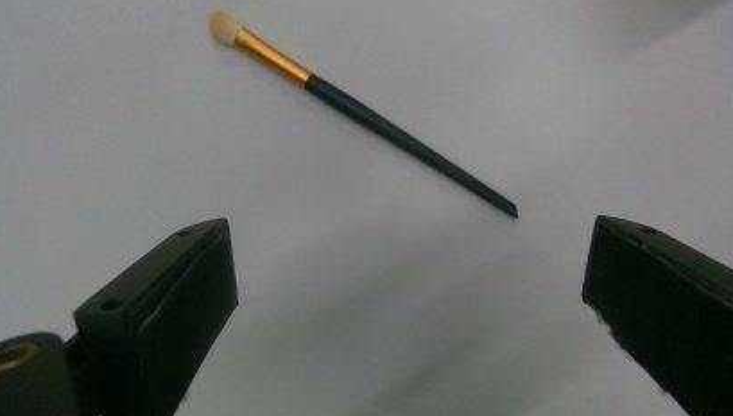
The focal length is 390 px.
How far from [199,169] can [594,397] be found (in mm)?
201

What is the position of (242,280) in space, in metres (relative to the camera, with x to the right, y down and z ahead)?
(-0.053, 0.031, 0.167)

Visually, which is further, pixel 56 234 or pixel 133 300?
pixel 56 234

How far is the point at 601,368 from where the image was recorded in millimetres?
171

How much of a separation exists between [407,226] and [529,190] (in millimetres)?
57

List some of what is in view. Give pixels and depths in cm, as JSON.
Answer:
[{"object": "gold-banded brush", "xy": [359, 115], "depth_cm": 16.8}]

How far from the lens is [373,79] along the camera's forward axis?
172 mm

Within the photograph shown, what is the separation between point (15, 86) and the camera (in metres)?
0.166

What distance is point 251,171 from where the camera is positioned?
168 mm

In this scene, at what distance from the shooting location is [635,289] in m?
0.068

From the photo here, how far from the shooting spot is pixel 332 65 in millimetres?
171

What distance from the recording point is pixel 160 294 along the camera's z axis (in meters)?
0.067

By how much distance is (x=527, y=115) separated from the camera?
174mm

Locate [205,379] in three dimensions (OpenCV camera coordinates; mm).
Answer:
(-68, 73, 165)

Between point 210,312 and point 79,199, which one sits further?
point 79,199

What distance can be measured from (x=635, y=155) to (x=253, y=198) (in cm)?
17.3

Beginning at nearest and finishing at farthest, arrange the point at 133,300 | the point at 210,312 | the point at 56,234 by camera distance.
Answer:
the point at 133,300
the point at 210,312
the point at 56,234
